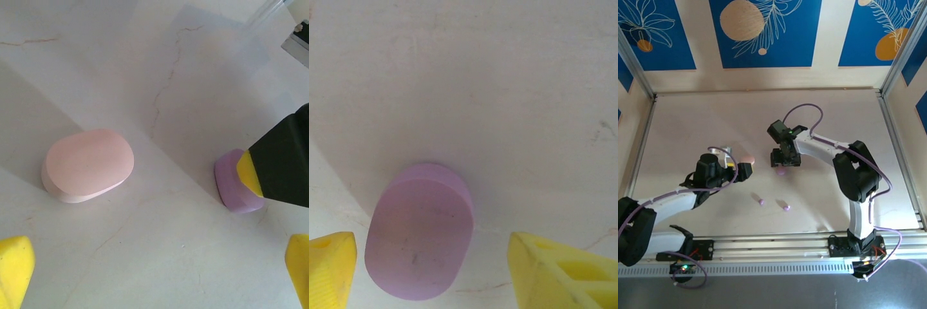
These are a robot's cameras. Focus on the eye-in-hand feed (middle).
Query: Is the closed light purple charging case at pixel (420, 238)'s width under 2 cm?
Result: no
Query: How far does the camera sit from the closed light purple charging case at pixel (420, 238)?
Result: 9.5 cm.
